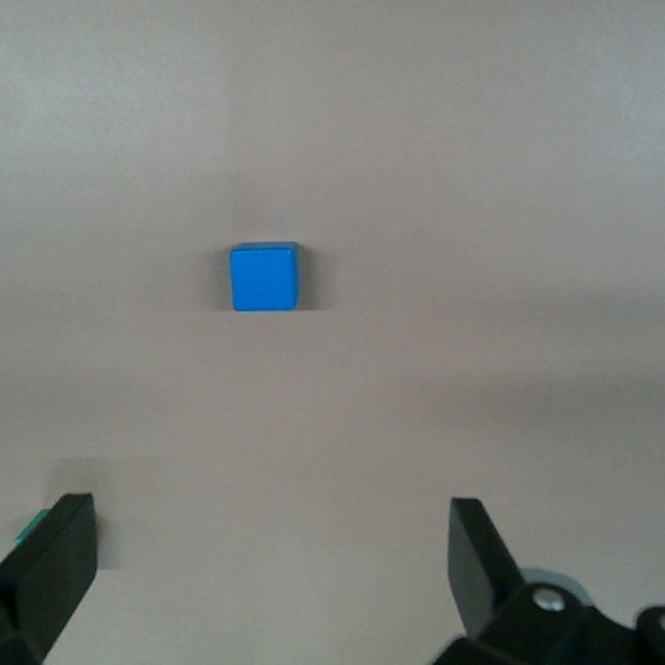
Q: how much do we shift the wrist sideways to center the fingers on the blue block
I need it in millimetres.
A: left by 29
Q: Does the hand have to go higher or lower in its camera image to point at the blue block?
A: up
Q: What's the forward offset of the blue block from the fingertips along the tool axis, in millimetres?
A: 320
